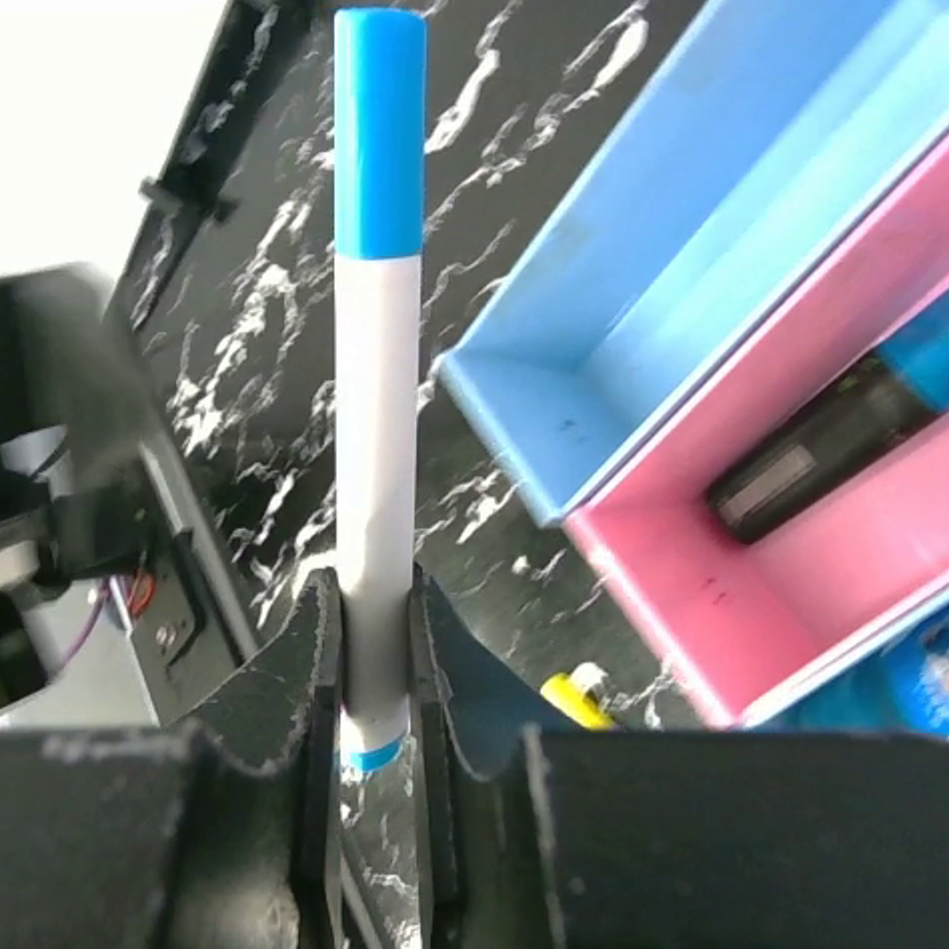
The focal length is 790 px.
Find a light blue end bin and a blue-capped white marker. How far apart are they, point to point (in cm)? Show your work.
Light blue end bin: at (789, 107), depth ≈ 24.9 cm
Blue-capped white marker: at (379, 45), depth ≈ 9.3 cm
Gap in the image plane ≈ 14.7 cm
Depth gap = 24.9 - 9.3 = 15.6 cm
Distance = sqrt(gap in the image plane^2 + depth gap^2) = sqrt(14.7^2 + 15.6^2) = 21.4 cm
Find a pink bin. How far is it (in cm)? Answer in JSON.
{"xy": [763, 621], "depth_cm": 24.6}
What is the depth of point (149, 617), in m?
0.596
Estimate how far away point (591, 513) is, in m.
0.238
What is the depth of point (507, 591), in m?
0.355
